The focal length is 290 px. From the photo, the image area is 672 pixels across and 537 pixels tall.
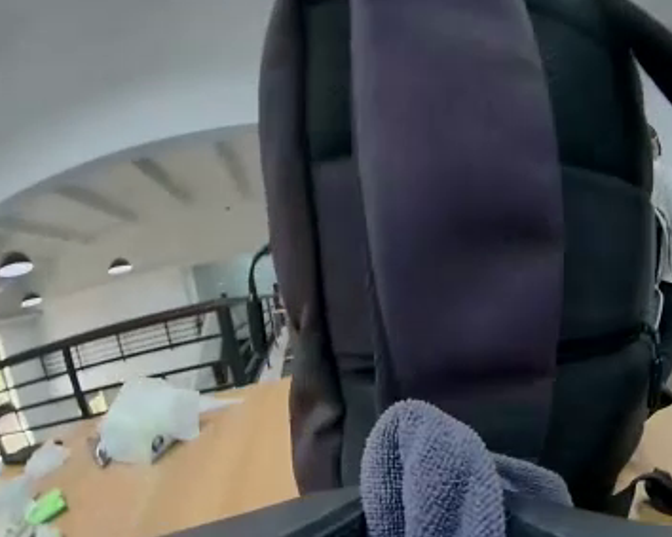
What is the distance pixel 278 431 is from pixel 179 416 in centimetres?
17.1

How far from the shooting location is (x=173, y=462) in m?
0.350

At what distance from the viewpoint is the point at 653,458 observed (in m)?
0.129

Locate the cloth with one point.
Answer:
(441,522)

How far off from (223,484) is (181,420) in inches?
7.33

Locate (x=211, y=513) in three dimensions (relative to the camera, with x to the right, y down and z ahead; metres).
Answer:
(-0.150, 0.243, 0.236)

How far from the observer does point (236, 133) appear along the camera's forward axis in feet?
7.091

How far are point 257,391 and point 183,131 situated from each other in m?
2.087

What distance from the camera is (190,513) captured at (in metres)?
0.240

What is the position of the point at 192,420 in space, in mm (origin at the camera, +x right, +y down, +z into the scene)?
(-259, 243, 447)

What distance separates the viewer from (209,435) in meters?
0.426

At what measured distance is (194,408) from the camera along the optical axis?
0.470m

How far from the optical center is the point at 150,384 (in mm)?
470

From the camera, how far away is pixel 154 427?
1.275 feet
